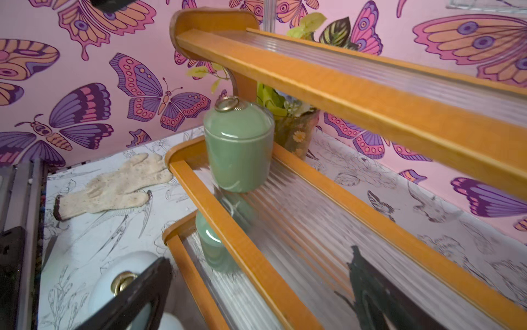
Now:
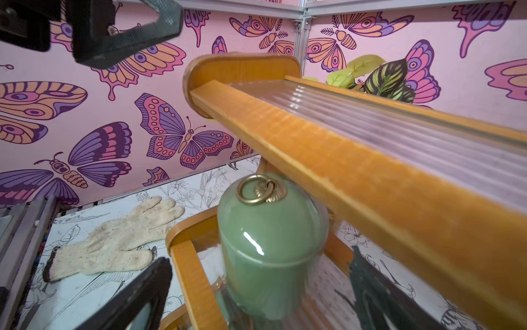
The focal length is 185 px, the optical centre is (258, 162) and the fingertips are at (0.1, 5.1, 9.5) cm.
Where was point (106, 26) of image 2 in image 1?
out of view
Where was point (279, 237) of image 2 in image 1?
[244, 127]
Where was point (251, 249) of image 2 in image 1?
[226, 137]
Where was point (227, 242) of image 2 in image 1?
[213, 135]
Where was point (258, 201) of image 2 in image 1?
[229, 109]
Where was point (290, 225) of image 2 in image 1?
[249, 121]
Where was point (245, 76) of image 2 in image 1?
[215, 27]
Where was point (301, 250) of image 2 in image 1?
[258, 132]
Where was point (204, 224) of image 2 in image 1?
[193, 148]
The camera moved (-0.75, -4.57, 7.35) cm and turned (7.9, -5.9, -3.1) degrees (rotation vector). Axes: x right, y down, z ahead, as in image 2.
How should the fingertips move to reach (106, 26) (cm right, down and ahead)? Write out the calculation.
Match in image 1: out of view, so can't triangulate
Depth by eye ≈ 12.8 cm
Right of the camera ≈ -10.6 cm
Down from the camera ≈ -8.7 cm
From the fingertips = (right, down, depth) − fingertips = (-10.6, -8.7, 12.8) − (0.1, 5.1, 9.5) = (-10.7, -13.8, 3.3) cm
If I closed now, would that point be between the fingertips? no
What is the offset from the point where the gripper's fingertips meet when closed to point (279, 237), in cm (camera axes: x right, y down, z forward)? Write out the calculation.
Match in image 1: (244, 127)
Lens distortion: small, but non-square pixels can throw off triangulation
Depth by eye ≈ 10.6 cm
Right of the camera ≈ 1.2 cm
Down from the camera ≈ 4.0 cm
From the fingertips = (right, down, depth) − fingertips = (1.2, 4.0, 10.6) − (0.1, 5.1, 9.5) = (1.1, -1.1, 1.1) cm
If I closed now, would that point be between the fingertips? maybe
